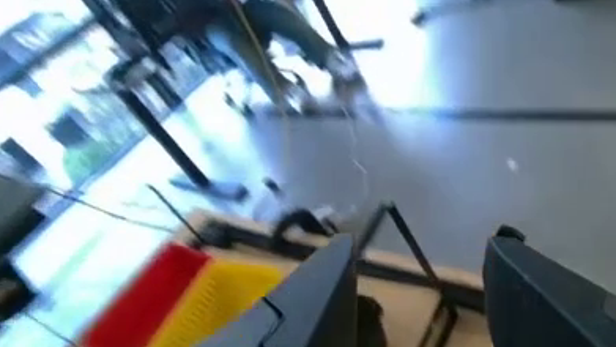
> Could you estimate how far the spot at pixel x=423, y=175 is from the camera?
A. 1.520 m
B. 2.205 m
B
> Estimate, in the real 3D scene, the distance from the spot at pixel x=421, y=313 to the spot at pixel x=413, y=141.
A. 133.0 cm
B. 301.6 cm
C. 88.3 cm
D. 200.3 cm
D
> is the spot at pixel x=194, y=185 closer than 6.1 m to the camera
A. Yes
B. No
A
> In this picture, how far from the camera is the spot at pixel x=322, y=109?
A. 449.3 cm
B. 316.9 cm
B
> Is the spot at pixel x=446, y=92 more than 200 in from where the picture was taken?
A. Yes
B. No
B
